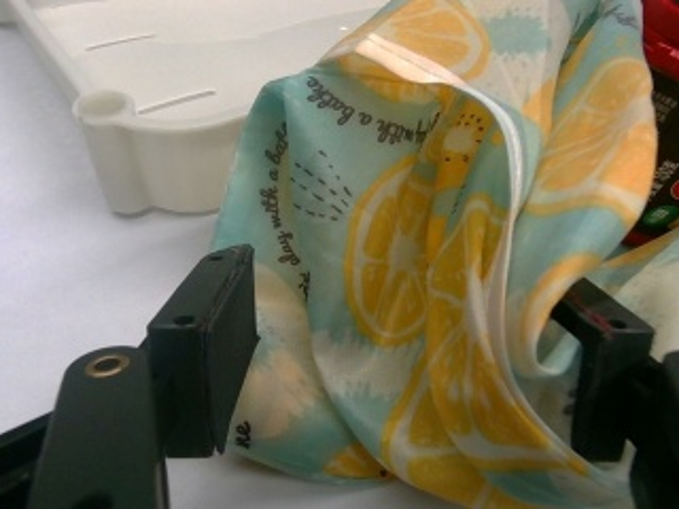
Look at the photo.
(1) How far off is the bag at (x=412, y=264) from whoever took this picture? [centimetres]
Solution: That's 10.5 cm.
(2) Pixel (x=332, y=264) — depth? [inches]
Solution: It's roughly 3.8 in from the lens.
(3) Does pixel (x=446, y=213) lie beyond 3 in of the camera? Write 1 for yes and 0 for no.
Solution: 1
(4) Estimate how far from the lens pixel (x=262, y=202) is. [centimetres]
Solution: The camera is 11.1 cm from pixel (x=262, y=202).
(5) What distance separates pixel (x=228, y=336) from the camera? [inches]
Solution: It's roughly 2.9 in from the lens.
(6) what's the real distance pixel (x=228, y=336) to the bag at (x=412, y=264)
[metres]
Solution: I'd say 0.048 m.
